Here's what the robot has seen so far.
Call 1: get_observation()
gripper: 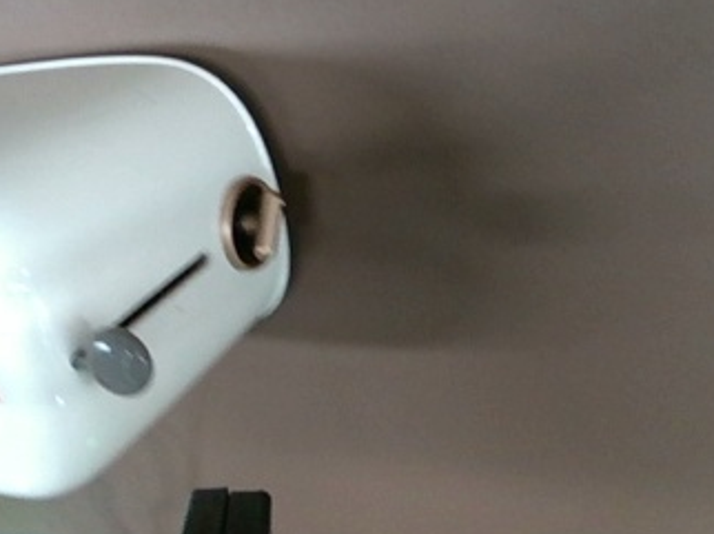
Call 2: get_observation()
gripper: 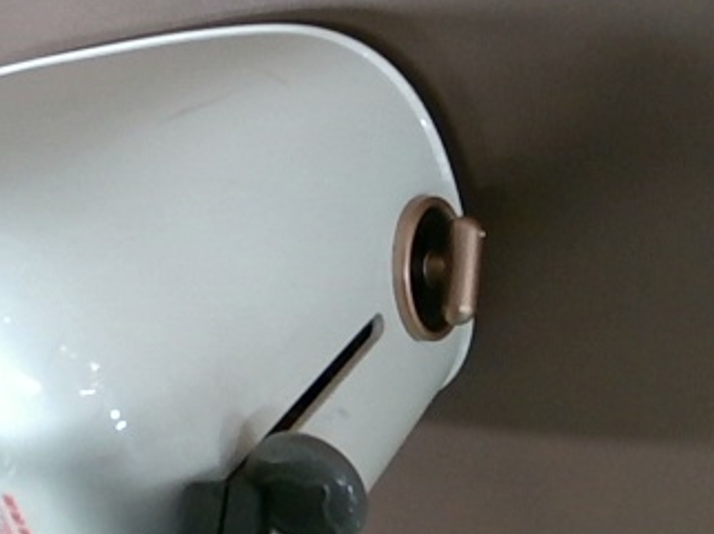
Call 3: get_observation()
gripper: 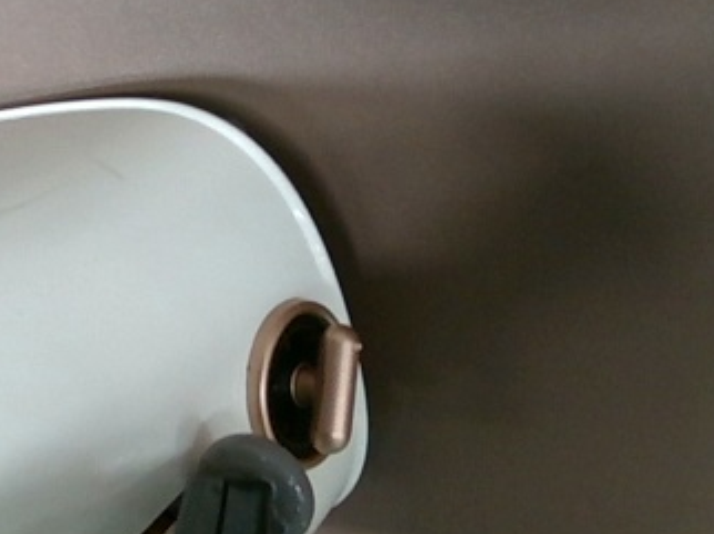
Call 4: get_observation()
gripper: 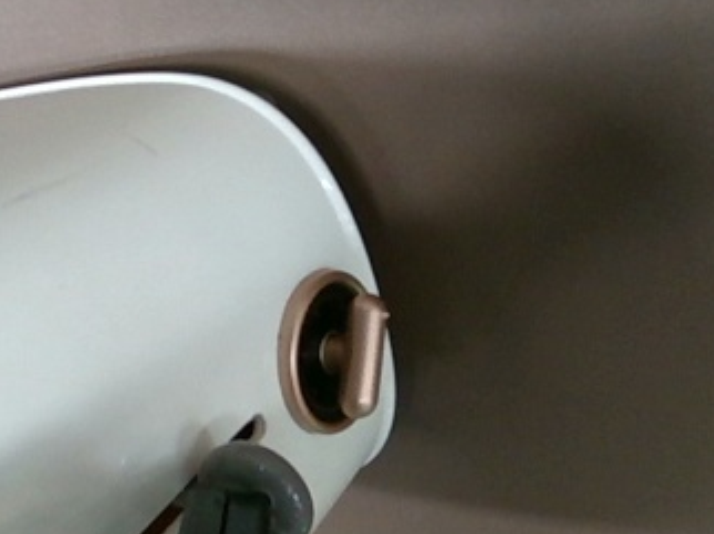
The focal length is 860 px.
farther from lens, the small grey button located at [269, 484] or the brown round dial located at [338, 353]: the brown round dial
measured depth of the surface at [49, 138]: 0.196 m
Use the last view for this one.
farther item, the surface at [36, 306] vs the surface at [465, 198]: the surface at [465, 198]
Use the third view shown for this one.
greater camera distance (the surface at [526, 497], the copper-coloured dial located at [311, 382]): the surface at [526, 497]
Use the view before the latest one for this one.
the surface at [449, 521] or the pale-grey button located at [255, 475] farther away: the surface at [449, 521]
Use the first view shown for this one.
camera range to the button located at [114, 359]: 0.267 m
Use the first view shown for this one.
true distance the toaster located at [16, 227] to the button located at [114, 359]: 0.053 m
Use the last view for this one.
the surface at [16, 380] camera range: 0.145 m
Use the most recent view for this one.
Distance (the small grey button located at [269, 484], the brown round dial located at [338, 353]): 0.051 m
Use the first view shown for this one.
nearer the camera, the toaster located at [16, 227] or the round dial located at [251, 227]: the toaster
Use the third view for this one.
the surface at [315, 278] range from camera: 0.209 m
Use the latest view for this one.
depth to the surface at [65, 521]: 0.145 m
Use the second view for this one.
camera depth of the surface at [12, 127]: 0.197 m
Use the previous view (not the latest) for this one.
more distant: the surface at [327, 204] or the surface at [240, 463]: the surface at [327, 204]
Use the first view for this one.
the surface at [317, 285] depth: 0.408 m
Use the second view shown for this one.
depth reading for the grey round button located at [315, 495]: 0.155 m
